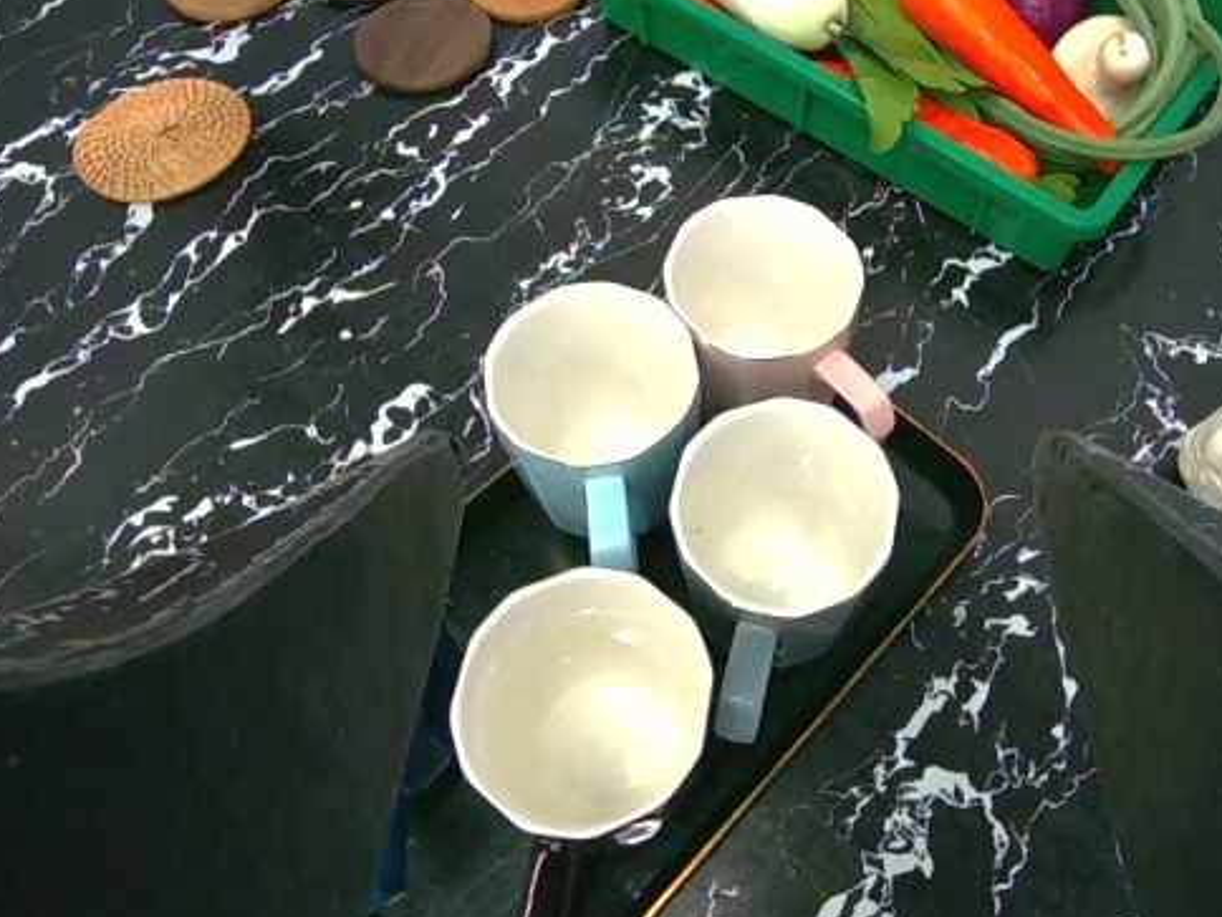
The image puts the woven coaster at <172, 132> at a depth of 23 in.
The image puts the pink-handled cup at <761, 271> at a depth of 17 in.
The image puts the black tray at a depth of 15 in.
